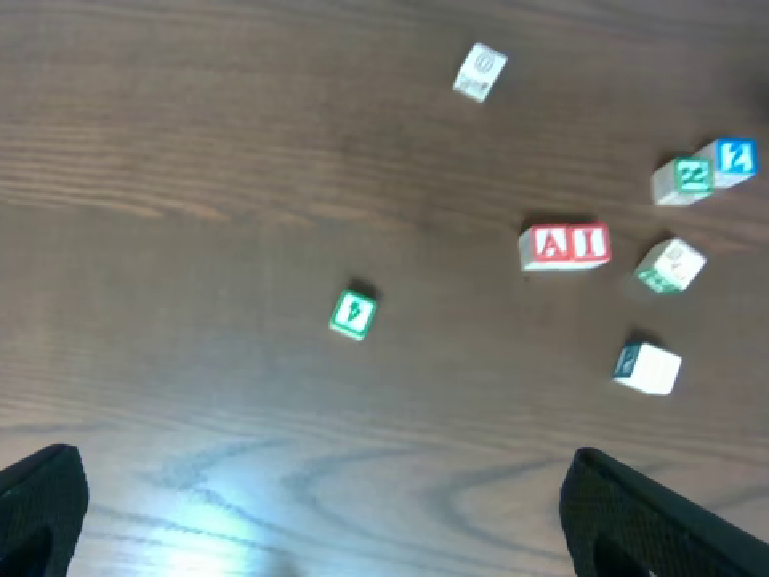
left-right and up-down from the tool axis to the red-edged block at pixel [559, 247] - Right: 19.0 cm, then down: 7.9 cm.
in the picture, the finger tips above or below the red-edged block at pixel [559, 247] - Below.
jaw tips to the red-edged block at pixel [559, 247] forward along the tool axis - 31.1 cm.
